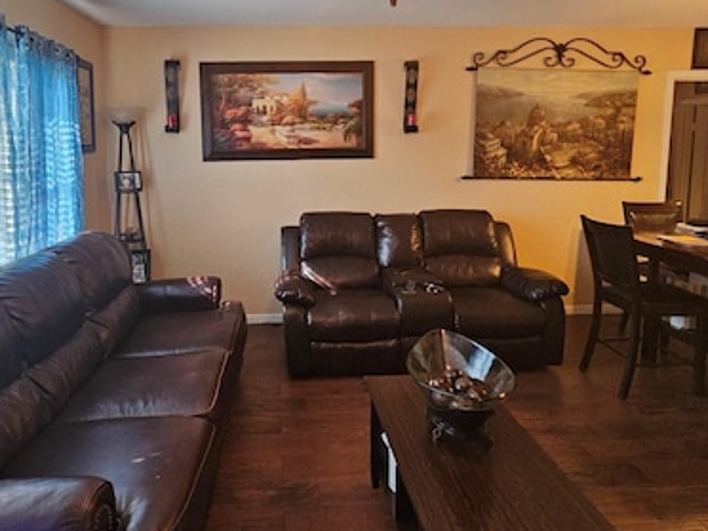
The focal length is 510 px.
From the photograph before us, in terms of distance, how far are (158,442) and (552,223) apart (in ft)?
12.4

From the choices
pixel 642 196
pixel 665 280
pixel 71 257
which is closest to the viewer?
pixel 71 257

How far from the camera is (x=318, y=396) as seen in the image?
3.09m

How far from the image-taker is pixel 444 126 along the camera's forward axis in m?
4.23

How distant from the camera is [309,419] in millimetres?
2821

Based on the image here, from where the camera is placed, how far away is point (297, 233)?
3.91 metres

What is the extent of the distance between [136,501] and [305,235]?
8.46ft

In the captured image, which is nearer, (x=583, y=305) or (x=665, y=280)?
(x=665, y=280)

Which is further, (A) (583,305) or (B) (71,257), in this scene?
(A) (583,305)

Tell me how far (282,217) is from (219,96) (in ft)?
3.66

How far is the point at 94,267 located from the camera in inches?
103

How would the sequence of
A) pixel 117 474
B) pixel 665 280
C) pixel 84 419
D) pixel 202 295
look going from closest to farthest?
pixel 117 474, pixel 84 419, pixel 202 295, pixel 665 280

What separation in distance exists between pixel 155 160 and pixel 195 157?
327 millimetres

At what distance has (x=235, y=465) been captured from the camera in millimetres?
2400

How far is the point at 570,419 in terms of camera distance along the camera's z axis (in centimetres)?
293

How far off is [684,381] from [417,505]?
263cm

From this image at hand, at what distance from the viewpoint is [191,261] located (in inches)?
164

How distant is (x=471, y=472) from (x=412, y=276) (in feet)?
6.82

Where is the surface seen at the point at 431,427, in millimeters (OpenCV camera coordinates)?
(254, 554, 1895)

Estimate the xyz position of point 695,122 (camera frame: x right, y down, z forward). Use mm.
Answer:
(3246, -1411, 5089)

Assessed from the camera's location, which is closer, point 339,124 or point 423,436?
point 423,436

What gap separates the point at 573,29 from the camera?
4.16 metres

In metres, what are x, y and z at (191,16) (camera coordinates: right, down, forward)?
(-1.21, -1.85, 3.45)
